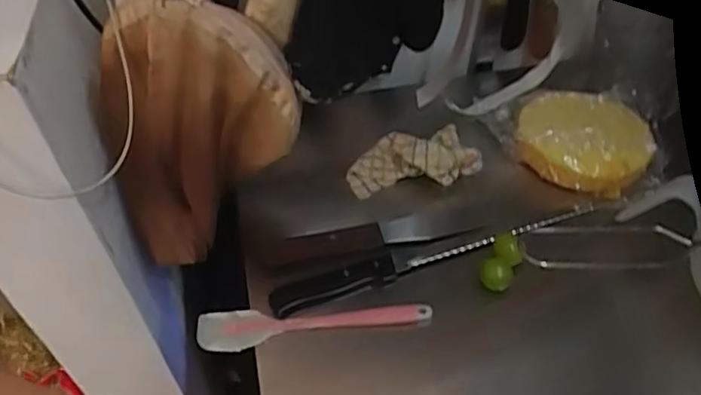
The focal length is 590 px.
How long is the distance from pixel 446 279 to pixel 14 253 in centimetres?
41.0

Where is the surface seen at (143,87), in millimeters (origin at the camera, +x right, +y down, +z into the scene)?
(-193, -102, 550)

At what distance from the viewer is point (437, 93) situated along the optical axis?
0.757 m

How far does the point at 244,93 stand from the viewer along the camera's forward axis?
1.711 ft

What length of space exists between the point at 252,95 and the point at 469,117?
31.6cm

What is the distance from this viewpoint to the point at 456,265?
1.917 feet

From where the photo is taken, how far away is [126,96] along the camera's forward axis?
56.2cm

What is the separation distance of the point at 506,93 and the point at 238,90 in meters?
0.387

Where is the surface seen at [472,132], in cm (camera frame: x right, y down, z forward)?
(15.1, -8.1, 73.4)

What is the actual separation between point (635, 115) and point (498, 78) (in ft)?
0.667

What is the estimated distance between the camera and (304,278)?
58.2 cm

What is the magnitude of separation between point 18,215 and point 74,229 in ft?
0.145

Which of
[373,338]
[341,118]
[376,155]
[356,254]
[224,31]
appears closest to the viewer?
[224,31]

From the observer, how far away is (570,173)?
0.629 meters

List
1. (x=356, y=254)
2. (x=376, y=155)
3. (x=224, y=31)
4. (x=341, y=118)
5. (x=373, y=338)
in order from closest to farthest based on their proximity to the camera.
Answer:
(x=224, y=31) < (x=373, y=338) < (x=356, y=254) < (x=376, y=155) < (x=341, y=118)

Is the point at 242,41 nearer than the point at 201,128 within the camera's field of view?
Yes

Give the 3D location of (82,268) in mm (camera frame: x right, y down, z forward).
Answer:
(-257, 68, 565)

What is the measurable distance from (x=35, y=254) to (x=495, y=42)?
0.646m

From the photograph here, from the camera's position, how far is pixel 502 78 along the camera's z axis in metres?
0.811

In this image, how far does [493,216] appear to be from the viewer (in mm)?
680

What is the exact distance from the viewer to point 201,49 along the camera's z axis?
1.575 feet

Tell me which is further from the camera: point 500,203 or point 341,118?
point 341,118
